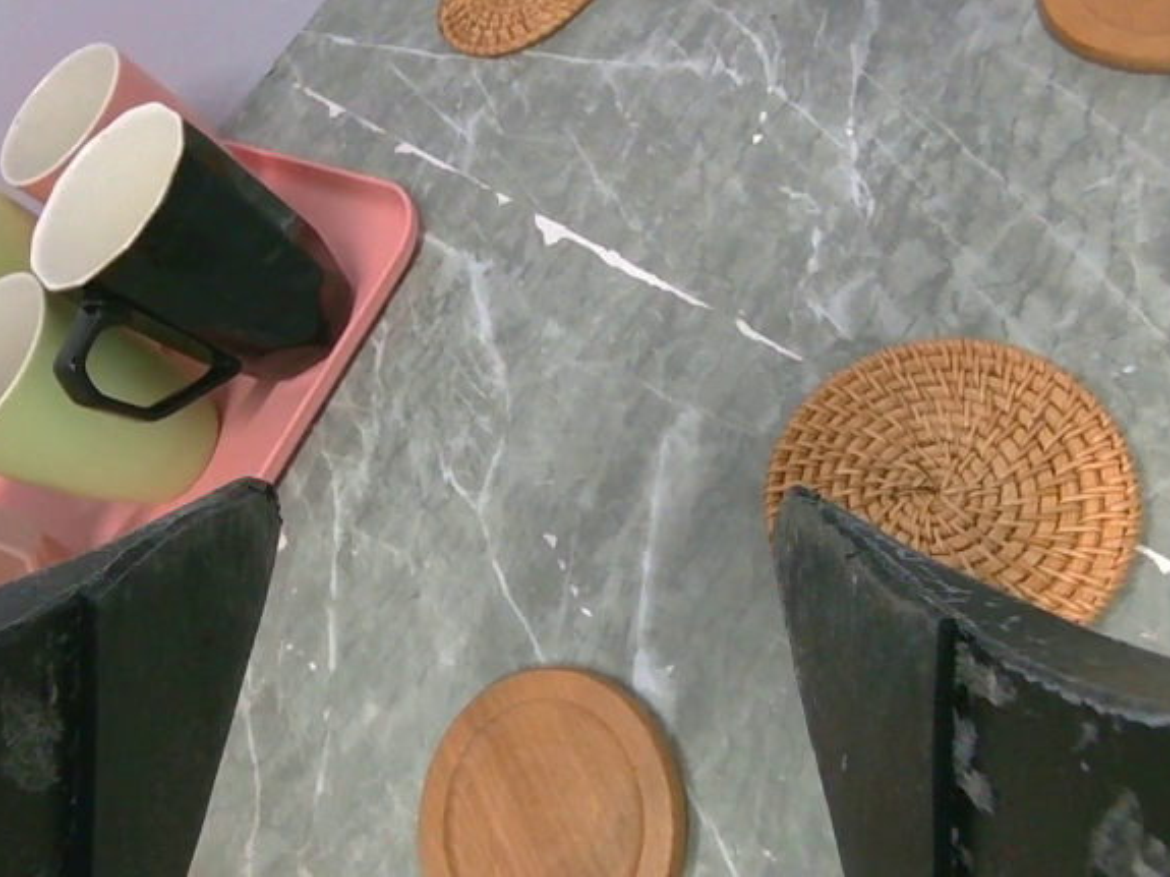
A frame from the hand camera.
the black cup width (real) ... 11 cm
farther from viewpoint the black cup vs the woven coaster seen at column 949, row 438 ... the black cup
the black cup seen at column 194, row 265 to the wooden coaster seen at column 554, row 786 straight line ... 23 cm
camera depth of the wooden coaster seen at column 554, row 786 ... 27 cm
